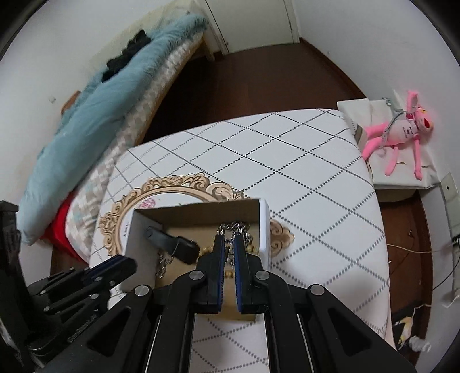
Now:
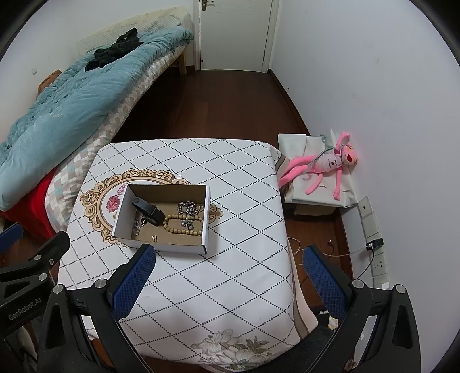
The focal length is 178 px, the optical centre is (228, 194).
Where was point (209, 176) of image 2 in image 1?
[263, 174]
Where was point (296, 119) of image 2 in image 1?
[348, 83]
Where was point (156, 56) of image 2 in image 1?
[172, 47]
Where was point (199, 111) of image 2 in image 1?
[238, 94]
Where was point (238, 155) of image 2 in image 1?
[302, 133]
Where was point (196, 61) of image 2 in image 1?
[221, 45]
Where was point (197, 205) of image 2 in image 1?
[249, 226]
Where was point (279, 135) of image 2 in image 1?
[338, 103]
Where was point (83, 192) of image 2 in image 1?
[101, 216]
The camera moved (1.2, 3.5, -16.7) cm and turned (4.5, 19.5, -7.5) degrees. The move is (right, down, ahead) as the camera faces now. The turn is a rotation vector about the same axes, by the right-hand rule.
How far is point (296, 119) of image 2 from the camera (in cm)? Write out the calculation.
Same point in image 1: (348, 83)
Lens distortion: too large to triangulate
Estimated depth ≈ 128.7 cm
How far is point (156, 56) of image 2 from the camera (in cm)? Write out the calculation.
Same point in image 1: (172, 47)
Lens distortion: too large to triangulate
Estimated depth ≈ 89.9 cm
